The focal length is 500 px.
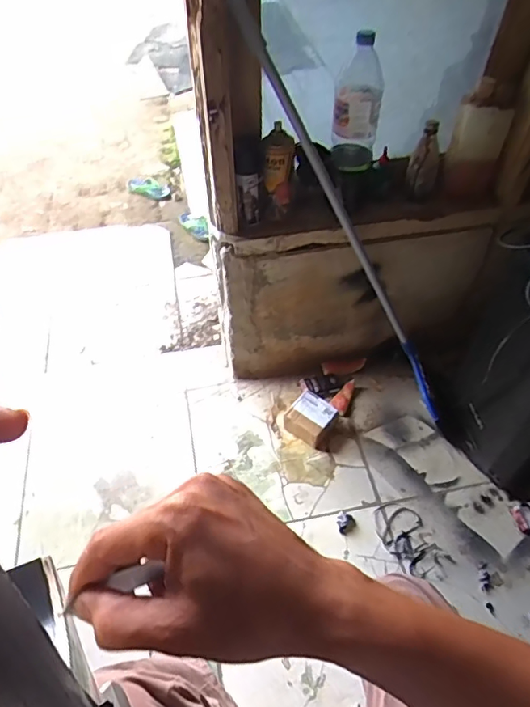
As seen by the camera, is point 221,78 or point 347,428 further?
point 347,428

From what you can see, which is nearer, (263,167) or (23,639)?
(23,639)

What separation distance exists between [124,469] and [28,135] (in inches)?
70.91

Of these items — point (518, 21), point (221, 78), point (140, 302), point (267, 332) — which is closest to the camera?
point (221, 78)

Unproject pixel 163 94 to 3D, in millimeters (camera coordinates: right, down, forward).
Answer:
(-515, -1316, 2523)

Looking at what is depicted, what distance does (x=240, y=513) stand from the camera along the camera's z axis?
0.252m

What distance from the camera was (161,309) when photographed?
1.555 metres

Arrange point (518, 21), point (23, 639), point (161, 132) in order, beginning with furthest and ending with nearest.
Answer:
1. point (161, 132)
2. point (518, 21)
3. point (23, 639)

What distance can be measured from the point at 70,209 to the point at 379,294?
1.371 meters

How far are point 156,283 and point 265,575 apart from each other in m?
1.467

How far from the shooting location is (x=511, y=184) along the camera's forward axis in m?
1.008

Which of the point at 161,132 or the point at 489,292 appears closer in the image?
the point at 489,292

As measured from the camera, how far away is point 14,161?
2.121 meters

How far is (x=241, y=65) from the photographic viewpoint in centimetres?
81.9

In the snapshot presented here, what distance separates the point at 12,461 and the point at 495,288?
1169 millimetres

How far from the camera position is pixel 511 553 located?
103.3cm

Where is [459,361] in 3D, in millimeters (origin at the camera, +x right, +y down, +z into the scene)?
(466, 20, 1191)

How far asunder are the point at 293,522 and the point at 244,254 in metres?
0.584

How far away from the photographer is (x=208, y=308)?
60.60 inches

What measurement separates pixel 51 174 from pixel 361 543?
188.3 centimetres

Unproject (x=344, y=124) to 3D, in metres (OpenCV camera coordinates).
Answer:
(0.144, -0.414, 0.901)

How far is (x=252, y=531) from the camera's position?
0.245 m

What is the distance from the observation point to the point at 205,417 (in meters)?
1.263
